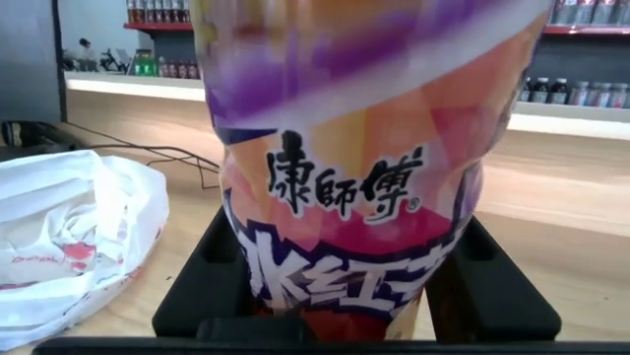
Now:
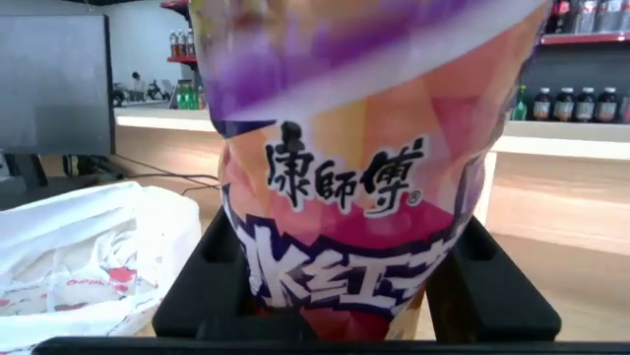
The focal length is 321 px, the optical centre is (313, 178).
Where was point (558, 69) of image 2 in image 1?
hidden
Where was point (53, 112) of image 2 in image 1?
out of view
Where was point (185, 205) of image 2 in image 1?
[151, 177]
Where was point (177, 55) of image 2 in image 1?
[135, 22]
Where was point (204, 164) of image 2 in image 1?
[170, 136]
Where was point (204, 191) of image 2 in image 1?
[170, 164]
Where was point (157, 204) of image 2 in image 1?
[118, 175]
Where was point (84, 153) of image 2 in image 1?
[28, 120]
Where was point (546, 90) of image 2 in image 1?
hidden
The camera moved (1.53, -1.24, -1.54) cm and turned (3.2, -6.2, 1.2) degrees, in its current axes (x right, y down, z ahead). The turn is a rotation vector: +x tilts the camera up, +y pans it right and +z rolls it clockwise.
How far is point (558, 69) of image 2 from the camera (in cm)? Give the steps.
Match in image 1: hidden, so can't triangulate
Depth ~ 154.0 cm
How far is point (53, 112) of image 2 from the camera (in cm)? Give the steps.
Match in image 1: out of view, so can't triangulate
Depth ~ 67.9 cm
